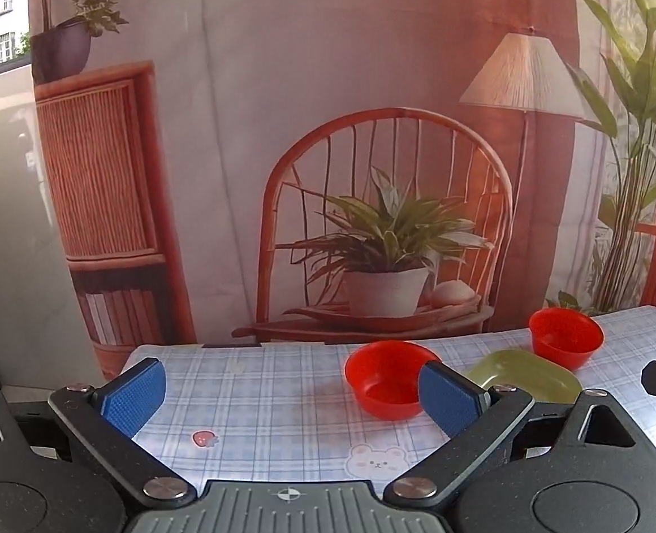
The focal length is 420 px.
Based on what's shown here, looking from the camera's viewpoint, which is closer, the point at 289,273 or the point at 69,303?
the point at 289,273

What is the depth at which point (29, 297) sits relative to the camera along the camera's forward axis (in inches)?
41.15

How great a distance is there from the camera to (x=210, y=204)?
61.8cm

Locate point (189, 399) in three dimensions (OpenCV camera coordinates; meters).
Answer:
(-0.178, 0.174, 0.512)

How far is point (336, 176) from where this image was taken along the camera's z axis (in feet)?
2.033

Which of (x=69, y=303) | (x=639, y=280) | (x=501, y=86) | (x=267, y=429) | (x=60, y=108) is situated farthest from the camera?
(x=69, y=303)

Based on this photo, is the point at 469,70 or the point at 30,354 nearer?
the point at 469,70

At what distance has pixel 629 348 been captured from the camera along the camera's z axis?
22.20 inches

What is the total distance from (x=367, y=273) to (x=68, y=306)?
0.910 m

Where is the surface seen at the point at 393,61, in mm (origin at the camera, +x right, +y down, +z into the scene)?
(100, -292, 553)

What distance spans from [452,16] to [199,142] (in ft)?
1.381

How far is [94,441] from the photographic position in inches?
2.72

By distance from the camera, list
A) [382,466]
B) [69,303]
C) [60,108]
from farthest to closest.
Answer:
[69,303] > [60,108] > [382,466]

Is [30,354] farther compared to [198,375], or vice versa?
[30,354]

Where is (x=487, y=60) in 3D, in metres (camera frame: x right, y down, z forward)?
(0.250, -0.311, 0.560)

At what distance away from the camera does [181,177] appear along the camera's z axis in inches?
23.30

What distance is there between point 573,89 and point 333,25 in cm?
42.1

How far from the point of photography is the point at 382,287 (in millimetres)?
709

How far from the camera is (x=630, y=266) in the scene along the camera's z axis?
75.7cm

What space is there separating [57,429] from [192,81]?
55.8 centimetres

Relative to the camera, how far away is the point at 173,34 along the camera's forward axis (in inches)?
19.65

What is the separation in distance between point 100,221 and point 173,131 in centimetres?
19.0

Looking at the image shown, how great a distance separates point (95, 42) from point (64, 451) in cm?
60.9
